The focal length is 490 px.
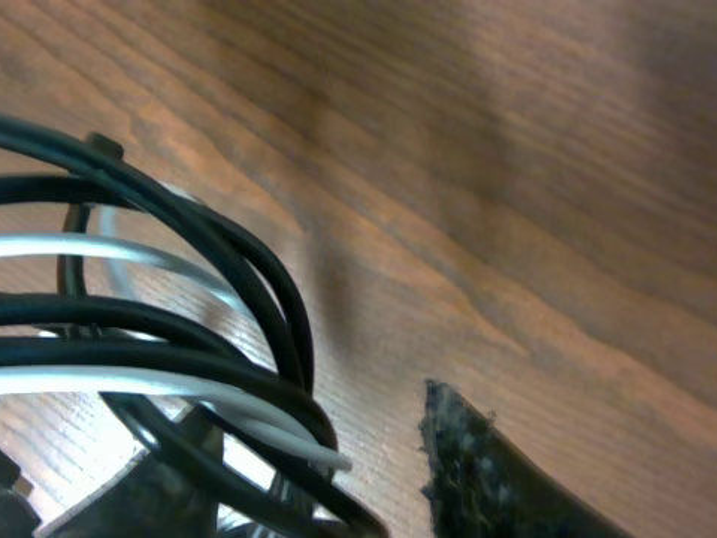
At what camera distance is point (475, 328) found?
0.214 m

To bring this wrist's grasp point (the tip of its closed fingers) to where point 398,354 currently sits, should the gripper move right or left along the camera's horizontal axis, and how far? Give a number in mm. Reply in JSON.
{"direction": "right", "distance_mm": 26}

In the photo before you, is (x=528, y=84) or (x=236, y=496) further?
(x=528, y=84)

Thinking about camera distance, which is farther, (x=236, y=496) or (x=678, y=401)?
(x=678, y=401)

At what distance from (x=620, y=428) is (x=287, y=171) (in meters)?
0.179

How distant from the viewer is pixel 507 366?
8.41 inches

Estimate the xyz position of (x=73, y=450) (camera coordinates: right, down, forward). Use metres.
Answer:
(-0.139, 0.089, 0.224)

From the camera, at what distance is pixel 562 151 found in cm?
21.3

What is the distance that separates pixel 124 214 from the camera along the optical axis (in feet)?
0.739

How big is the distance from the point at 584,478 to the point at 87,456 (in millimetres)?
226

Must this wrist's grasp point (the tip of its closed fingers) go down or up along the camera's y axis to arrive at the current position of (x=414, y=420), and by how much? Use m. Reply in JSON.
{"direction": "down", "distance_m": 0.032}

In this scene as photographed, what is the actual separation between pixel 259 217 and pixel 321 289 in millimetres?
44

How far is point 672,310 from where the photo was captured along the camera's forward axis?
0.690 feet

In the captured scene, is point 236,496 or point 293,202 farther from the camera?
point 293,202

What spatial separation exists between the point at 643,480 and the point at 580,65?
6.90 inches

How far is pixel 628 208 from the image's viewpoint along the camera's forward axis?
0.212 m

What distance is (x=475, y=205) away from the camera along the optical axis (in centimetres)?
21.5

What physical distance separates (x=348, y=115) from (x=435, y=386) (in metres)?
0.126

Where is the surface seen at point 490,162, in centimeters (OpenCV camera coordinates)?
(5.6, -4.6, 21.5)

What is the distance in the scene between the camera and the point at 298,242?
0.219 metres

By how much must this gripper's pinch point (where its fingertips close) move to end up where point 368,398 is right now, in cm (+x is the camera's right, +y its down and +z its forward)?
(1.3, 2.3, 12.2)

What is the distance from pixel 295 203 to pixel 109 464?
15.4 cm

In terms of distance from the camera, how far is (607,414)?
211 mm

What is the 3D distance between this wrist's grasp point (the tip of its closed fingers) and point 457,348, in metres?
0.131

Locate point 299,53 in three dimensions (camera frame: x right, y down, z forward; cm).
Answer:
(-2.7, -9.9, 22.0)
